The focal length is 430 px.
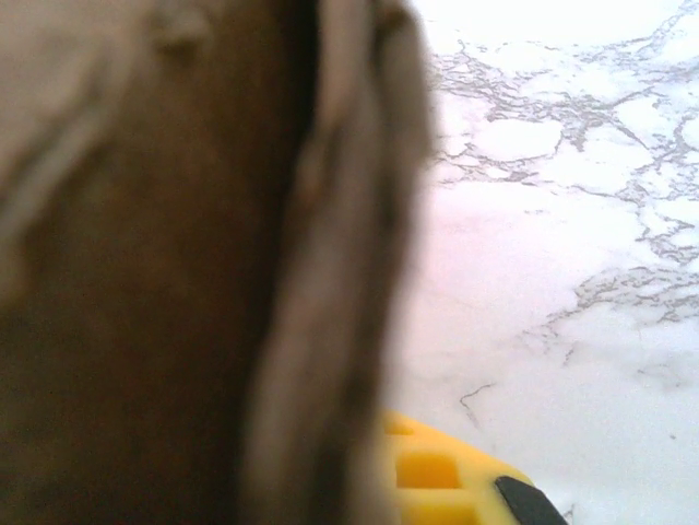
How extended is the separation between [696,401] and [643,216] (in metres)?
0.073

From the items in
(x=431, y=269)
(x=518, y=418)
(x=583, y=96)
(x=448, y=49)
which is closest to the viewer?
(x=518, y=418)

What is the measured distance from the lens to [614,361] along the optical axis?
0.156 metres

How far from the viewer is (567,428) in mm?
150

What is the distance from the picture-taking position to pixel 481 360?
16.2cm

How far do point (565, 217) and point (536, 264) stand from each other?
2.6 centimetres

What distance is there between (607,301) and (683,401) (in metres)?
0.041

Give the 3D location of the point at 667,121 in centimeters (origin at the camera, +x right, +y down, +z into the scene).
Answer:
(14.3, -6.5, 19.1)

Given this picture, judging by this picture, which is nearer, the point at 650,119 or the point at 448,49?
the point at 650,119

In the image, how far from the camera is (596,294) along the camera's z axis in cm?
16.6

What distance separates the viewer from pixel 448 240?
0.595 ft

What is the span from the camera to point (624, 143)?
189 mm

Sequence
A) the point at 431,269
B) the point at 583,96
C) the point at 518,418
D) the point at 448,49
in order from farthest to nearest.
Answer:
the point at 448,49 > the point at 583,96 > the point at 431,269 > the point at 518,418

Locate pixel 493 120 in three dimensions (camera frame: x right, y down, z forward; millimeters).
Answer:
(68, -68, 202)

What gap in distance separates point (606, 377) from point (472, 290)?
56 mm

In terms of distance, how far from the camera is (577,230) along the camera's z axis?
0.580 feet

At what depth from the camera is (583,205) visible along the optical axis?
7.11 inches

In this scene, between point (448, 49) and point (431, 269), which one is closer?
point (431, 269)

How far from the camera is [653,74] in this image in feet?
0.662

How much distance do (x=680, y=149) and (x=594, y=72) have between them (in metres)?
0.054

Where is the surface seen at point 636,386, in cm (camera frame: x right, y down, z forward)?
(10.3, 4.3, 15.2)

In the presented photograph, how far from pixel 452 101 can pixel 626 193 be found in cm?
8.8

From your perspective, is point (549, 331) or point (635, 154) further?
point (635, 154)
